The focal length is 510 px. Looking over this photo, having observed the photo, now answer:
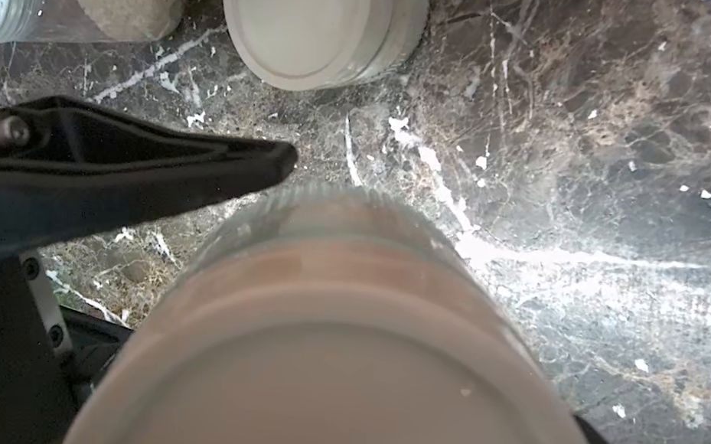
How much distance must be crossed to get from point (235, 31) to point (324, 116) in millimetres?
91

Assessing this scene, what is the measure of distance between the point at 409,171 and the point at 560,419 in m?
0.230

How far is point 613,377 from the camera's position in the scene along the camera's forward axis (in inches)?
10.84

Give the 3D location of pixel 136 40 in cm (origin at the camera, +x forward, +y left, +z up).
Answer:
(33.6, 15.3, 11.8)

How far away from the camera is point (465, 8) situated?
255 millimetres

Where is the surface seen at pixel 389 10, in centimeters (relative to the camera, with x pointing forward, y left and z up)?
(21.7, -1.5, 8.7)

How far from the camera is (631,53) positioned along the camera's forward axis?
23.0 cm

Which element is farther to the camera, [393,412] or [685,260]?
[685,260]

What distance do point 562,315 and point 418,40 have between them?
0.151m

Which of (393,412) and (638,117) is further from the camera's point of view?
(638,117)

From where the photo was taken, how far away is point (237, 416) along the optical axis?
2.71 inches

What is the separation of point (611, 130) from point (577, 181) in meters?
0.027

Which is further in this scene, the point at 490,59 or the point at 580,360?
the point at 580,360

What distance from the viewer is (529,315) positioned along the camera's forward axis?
0.939 ft

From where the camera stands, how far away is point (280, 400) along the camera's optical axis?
68 millimetres

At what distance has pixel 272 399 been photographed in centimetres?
6.8

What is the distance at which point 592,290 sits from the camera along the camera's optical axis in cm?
26.8

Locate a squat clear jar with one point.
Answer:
(321,429)
